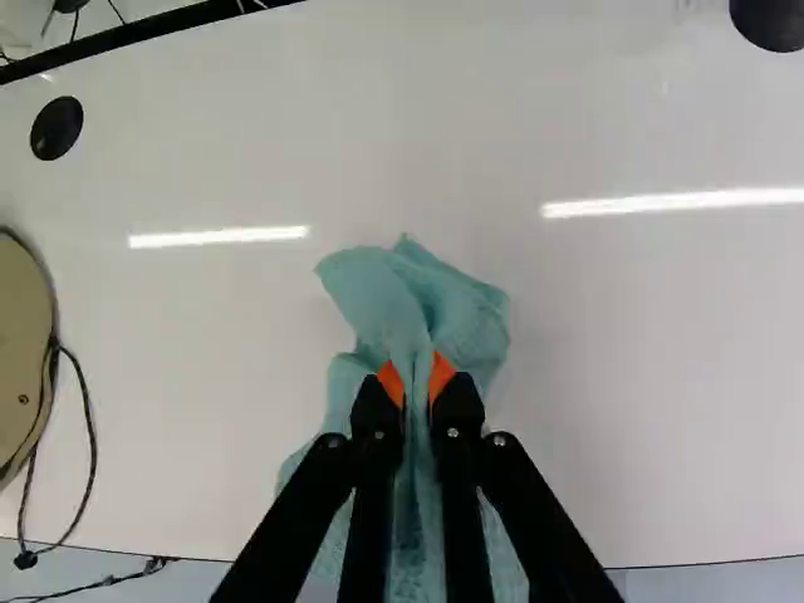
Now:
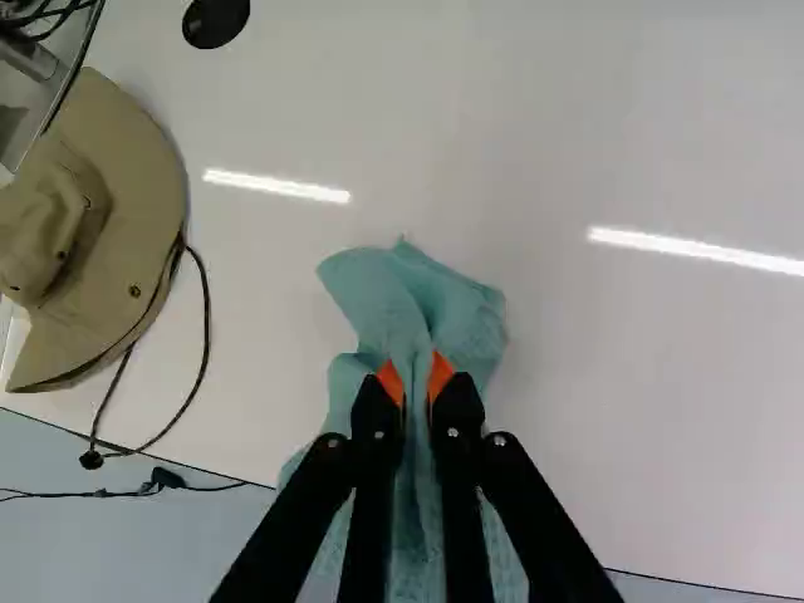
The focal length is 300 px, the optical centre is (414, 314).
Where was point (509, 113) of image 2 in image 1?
[317, 160]
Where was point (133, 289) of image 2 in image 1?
[21, 398]
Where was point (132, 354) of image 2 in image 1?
[37, 454]
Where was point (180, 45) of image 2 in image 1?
[30, 163]
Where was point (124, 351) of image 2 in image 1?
[29, 452]
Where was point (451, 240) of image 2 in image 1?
[287, 289]
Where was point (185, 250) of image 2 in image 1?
[60, 352]
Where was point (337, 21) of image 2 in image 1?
[157, 109]
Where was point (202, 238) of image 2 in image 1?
[73, 335]
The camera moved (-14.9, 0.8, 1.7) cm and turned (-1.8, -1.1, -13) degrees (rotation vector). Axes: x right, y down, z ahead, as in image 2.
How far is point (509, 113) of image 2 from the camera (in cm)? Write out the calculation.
In image 1: (317, 160)
Lens distortion: small
With the camera's turn undone = (317, 160) rotated by (1.8, 1.1, 13) degrees = (360, 131)
Disparity in x = 360 - 509 = -149 px
Pixels from centre = 360 - 414 = -54 px
Depth = (focal length · move right - pixels from centre · move ahead) / disparity = (300 · (-14.9) - (-54) · 1.7) / (-149) = (-4470 - (-91.8)) / (-149) = -4378.2 / (-149) = 29.4 cm
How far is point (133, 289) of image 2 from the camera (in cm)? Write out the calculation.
In image 1: (21, 398)
Lens distortion: too large to triangulate
Depth by eye ≈ 30.7 cm
